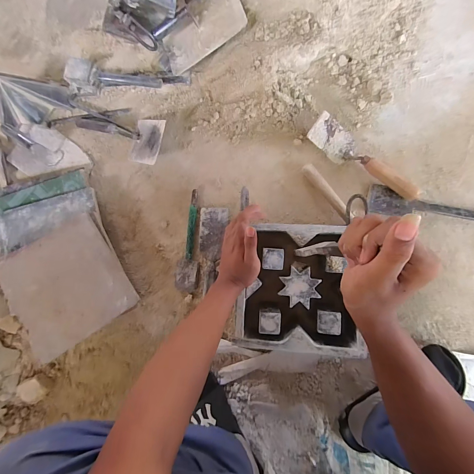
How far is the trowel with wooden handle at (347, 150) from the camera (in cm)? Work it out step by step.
Edges: (315, 121), (409, 200)
True size across the line of sight ≈ 27.2 cm
Size in pixels = √((409 - 315)² + (200 - 121)²) = 123 px
Focal length ≈ 270 px
Distance from the camera = focal length × true size / size in pixels = 270 × 27.2 / 123 = 59.7 cm
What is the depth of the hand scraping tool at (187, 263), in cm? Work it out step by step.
Edges: (195, 189), (184, 293)
True size across the line of sight ≈ 25.2 cm
Size in pixels = √((195 - 184)² + (293 - 189)²) = 105 px
Distance from the camera = focal length × true size / size in pixels = 270 × 25.2 / 105 = 64.8 cm
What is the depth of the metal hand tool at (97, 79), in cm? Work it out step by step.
Edges: (65, 64), (189, 84)
True size across the line of sight ≈ 32.2 cm
Size in pixels = √((189 - 65)² + (84 - 64)²) = 126 px
Distance from the camera = focal length × true size / size in pixels = 270 × 32.2 / 126 = 69.0 cm
